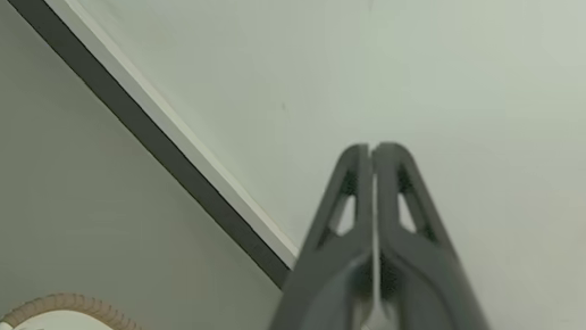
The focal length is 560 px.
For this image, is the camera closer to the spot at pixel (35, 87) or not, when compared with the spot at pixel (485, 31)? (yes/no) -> no
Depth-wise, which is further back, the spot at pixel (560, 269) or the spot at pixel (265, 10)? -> spot at pixel (560, 269)
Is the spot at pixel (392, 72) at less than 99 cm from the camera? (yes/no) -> yes
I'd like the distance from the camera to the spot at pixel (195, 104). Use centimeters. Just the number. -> 70
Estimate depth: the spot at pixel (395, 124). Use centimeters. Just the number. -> 65
